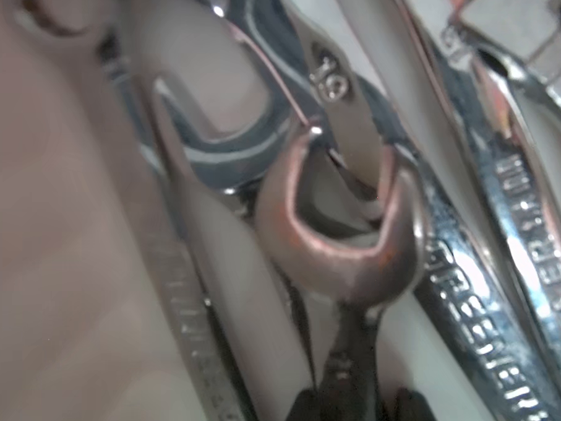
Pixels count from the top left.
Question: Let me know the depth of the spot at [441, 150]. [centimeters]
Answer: Its depth is about 7.7 cm.

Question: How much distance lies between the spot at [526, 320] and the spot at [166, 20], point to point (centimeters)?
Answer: Looks like 8.9 cm.

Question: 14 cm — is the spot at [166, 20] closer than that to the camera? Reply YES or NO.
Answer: YES

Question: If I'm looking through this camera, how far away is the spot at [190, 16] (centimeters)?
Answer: Approximately 7.8 cm.

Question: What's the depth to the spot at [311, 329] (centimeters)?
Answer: I'd estimate 9.3 cm.

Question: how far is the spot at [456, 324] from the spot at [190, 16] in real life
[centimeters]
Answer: Somewhere around 7.6 cm.

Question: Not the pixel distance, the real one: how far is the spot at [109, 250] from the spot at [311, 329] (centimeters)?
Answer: It comes to 4.6 cm.

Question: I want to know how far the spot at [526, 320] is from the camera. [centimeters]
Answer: 7.9 cm or so.

